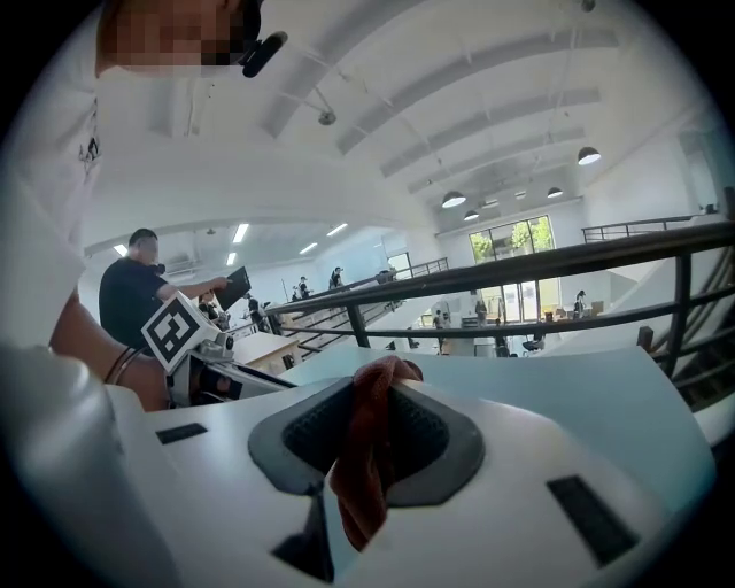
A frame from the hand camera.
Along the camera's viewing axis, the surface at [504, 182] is 433 centimetres out.
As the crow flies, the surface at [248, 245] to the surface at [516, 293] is 1042 centimetres.
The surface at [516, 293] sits 608 centimetres from the camera.
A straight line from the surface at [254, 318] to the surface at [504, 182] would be 845 centimetres long.
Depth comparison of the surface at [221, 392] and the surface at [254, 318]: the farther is the surface at [254, 318].
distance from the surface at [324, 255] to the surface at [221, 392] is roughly 663 centimetres
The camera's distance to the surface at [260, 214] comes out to 197 centimetres.
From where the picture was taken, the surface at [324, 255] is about 639 centimetres away.
